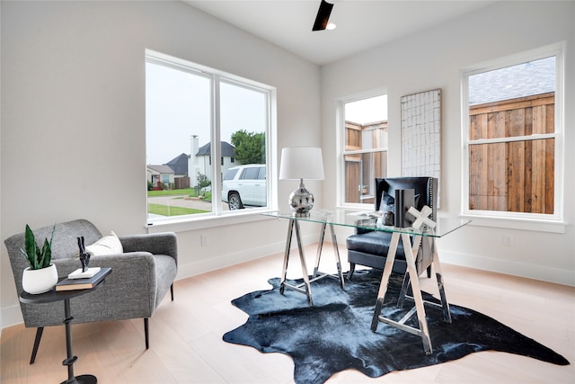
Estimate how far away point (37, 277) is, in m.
1.350
